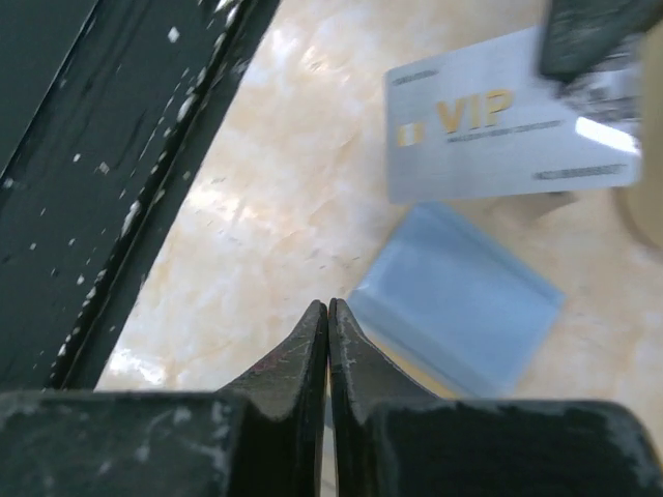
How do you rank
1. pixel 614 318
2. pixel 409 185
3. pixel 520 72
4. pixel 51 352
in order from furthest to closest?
pixel 614 318
pixel 51 352
pixel 409 185
pixel 520 72

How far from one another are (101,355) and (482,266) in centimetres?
19.7

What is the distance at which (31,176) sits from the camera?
0.220 metres

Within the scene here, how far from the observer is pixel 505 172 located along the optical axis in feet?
0.490

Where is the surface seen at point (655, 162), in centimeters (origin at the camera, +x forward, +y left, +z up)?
(22.6, -16.7, 4.5)

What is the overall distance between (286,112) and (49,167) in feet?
0.396

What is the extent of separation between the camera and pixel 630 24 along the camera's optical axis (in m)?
0.123

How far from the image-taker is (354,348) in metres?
0.103

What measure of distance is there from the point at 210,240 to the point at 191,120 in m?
0.064

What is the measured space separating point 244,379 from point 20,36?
0.232 meters

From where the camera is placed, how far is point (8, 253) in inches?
8.49

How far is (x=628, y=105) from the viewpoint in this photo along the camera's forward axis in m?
0.127

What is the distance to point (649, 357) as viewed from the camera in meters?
0.250

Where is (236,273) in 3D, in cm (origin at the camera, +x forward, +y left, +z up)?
(23.0, 4.8, -1.3)

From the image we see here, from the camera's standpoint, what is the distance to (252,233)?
23.2cm

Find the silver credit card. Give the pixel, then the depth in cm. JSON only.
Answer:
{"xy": [481, 145], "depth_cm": 15.4}

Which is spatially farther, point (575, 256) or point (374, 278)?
point (575, 256)
